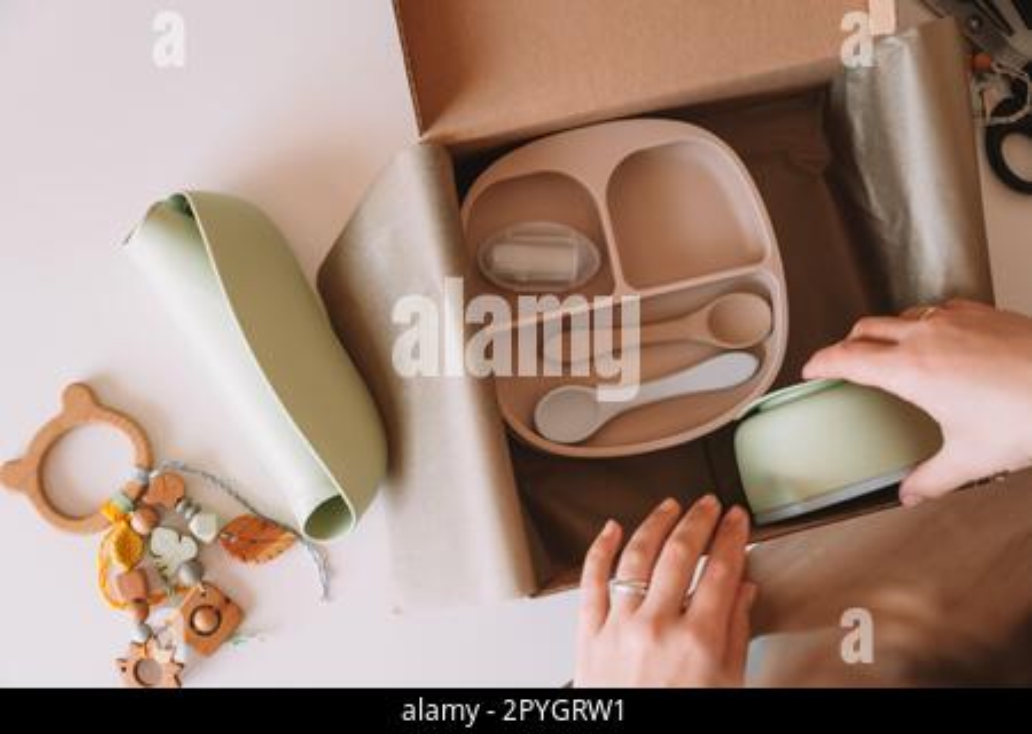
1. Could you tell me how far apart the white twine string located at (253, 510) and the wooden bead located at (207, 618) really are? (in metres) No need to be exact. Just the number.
0.08
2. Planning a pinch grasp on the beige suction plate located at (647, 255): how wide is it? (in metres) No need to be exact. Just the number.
0.19
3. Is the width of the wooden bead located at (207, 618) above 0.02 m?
yes
